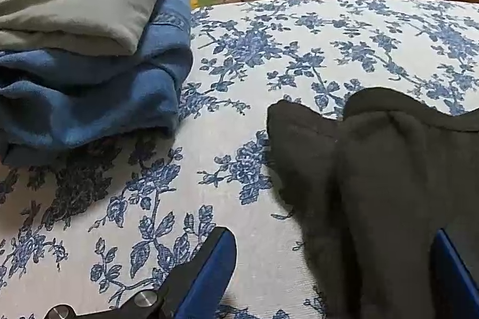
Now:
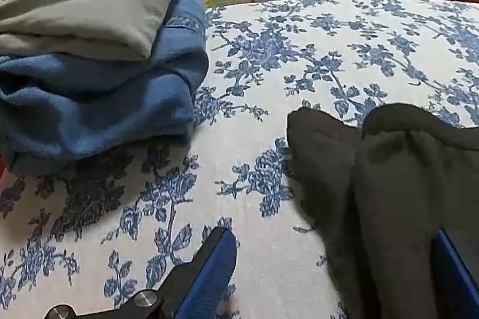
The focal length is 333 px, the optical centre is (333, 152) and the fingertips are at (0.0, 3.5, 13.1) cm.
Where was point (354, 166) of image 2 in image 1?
[335, 155]
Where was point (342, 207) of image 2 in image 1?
[320, 197]
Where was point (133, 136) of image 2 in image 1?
[120, 129]
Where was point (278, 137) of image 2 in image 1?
[259, 129]
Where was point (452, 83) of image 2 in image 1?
[432, 78]
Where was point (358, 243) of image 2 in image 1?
[342, 230]
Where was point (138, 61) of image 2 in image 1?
[125, 56]
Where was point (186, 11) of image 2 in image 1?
[172, 9]
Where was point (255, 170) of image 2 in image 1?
[236, 160]
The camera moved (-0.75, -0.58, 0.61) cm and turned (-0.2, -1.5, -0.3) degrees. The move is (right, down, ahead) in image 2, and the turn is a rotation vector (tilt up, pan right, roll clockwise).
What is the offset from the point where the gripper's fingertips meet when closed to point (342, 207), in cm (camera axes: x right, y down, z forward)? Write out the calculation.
Match in image 1: (320, 197)
Lens distortion: too large to triangulate
Depth by eye ≈ 15.1 cm
Right of the camera = (x − centre x) × depth / focal length = (342 − 333) × 15.1 / 333 = 0.4 cm
Down from the camera = (y − centre y) × depth / focal length = (207 − 152) × 15.1 / 333 = 2.5 cm
Offset = (right, down, depth) − fingertips = (0.4, 2.5, 15.1) − (0.0, 3.5, 13.1) = (0.4, -1.0, 2.0) cm
Between the fingers? no
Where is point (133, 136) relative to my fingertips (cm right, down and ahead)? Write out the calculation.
Match in image 1: (120, 129)
Lens distortion: too large to triangulate
Depth by eye ≈ 14.8 cm
Right of the camera ≈ -10.2 cm
Down from the camera ≈ -0.8 cm
Offset = (right, down, depth) − fingertips = (-10.2, -0.8, 14.8) − (0.0, 3.5, 13.1) = (-10.2, -4.3, 1.7) cm
Between the fingers? no
